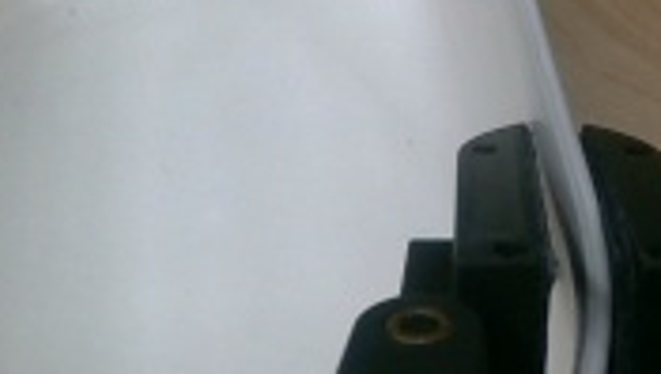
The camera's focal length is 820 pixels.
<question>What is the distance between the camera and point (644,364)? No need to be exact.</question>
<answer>7 cm</answer>
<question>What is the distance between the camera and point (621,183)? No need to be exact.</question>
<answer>9 cm</answer>
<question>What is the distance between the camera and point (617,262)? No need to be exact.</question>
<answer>8 cm</answer>
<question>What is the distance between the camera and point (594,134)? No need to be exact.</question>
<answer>10 cm</answer>
